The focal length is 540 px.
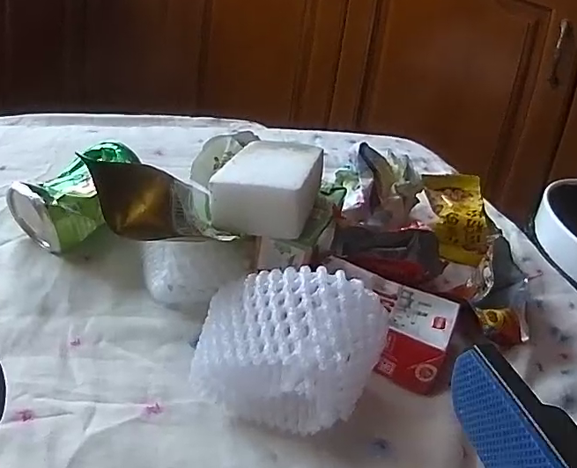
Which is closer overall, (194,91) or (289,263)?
(289,263)

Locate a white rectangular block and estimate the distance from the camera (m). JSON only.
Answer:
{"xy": [266, 189], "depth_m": 0.271}

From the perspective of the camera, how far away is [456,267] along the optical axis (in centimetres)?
38.1

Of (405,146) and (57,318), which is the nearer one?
(57,318)

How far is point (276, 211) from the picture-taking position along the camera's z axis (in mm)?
275

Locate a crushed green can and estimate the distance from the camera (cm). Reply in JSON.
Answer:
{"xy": [65, 211], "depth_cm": 30.0}

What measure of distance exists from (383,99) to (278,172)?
779 millimetres

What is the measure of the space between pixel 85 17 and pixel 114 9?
152 mm

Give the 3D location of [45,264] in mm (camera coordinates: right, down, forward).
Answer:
(-147, 20, 308)

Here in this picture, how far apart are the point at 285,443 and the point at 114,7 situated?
1456mm

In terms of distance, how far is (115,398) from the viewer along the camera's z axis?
23.6cm

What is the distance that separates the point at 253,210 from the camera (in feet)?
0.91

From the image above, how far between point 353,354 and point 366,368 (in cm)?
1.1

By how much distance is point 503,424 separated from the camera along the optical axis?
0.09 metres

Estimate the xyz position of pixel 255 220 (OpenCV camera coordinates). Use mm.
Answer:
(-17, -7, 279)

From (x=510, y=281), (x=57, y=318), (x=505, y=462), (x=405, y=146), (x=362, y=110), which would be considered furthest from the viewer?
(x=362, y=110)

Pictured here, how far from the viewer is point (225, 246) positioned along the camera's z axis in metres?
0.28

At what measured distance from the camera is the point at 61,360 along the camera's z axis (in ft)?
0.81

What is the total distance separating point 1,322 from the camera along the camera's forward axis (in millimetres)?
260

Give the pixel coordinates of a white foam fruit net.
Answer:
(286,356)
